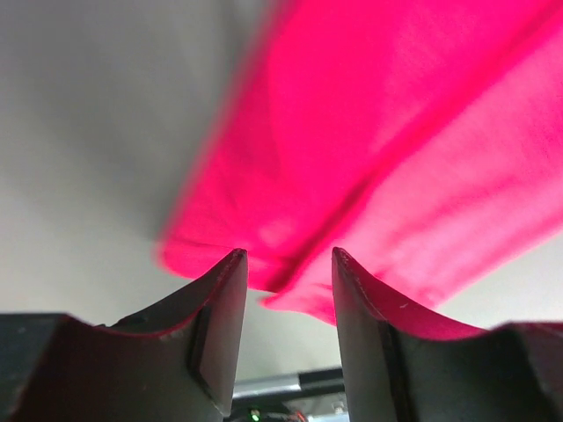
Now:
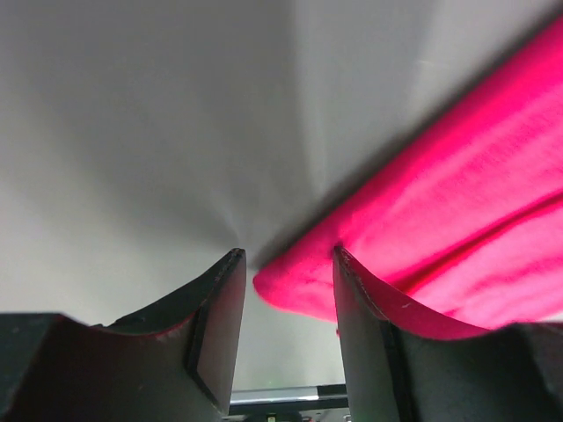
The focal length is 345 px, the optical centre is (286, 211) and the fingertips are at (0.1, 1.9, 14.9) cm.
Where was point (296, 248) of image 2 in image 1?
[183, 209]
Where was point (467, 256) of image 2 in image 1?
[364, 204]
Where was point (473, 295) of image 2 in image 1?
[394, 249]
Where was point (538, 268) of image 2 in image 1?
[447, 209]
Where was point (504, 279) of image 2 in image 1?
[417, 226]
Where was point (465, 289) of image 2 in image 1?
[384, 243]
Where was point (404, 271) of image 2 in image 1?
[301, 233]
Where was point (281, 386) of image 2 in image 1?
[259, 376]
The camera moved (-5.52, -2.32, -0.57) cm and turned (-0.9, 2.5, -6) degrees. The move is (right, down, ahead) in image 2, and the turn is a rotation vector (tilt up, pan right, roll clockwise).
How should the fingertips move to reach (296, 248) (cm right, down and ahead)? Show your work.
Same point in image 1: (183, 209)
Lens distortion: small
Without the rotation = (183, 209) rotated by (0.9, -2.5, 6) degrees = (167, 192)
Shift in x = 167 - 296 = -129 px
Pixels from centre = 167 - 286 = -119 px
Depth = (focal length · move right - pixels from centre · move ahead) / shift = (345 · (-5.52) - (-119) · (-0.57)) / (-129) = (-1904.4 - 67.83) / (-129) = -1972.23 / (-129) = 15.3 cm
Right of the camera = (x - centre x) · depth / focal length = (296 - 286) · 15.3 / 345 = 0.4 cm
Down from the camera = (y - centre y) · depth / focal length = (248 - 211) · 15.3 / 345 = 1.6 cm
Offset = (right, down, depth) - fingertips = (0.4, 1.6, 15.3) - (0.1, 1.9, 14.9) = (0.3, -0.3, 0.4) cm
Between the fingers? yes
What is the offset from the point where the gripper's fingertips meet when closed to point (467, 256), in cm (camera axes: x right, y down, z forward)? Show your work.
Same point in image 1: (364, 204)
Lens distortion: small
Without the rotation = (364, 204) rotated by (0.9, -2.5, 6) degrees = (349, 206)
Shift in x = 349 - 467 = -118 px
Pixels from centre = 349 - 286 = 63 px
Depth = (focal length · move right - pixels from centre · move ahead) / shift = (345 · (-5.52) - 63 · (-0.57)) / (-118) = (-1904.4 - (-35.91)) / (-118) = -1868.49 / (-118) = 15.8 cm
Right of the camera = (x - centre x) · depth / focal length = (467 - 286) · 15.8 / 345 = 8.3 cm
Down from the camera = (y - centre y) · depth / focal length = (256 - 211) · 15.8 / 345 = 2.1 cm
Offset = (right, down, depth) - fingertips = (8.3, 2.1, 15.8) - (0.1, 1.9, 14.9) = (8.2, 0.2, 0.9) cm
Between the fingers? no
